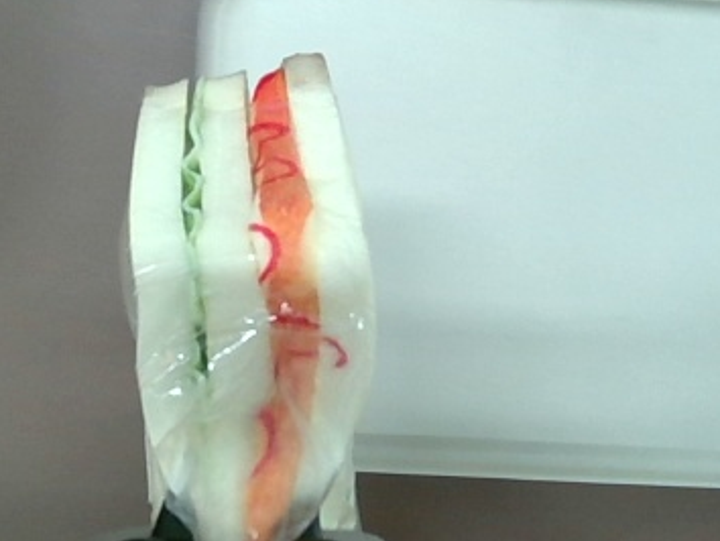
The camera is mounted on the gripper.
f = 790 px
[request] Distance of the spot at pixel (210, 328) from the lens? Tell me briefly.
[reply] Roughly 14.5 cm from the viewpoint.
[request] Which is closer to the camera if you compare the spot at pixel (11, 265) and the spot at pixel (251, 173)? Tell me briefly.
[reply] The spot at pixel (251, 173), by the look of it.
[request] distance from camera to the spot at pixel (57, 371)? Tell me briefly.
[reply] Roughly 42.1 cm.
[request] What depth would a depth sensor at the camera report for the spot at pixel (415, 299)? Tell me briefly.
[reply] About 42.7 cm.
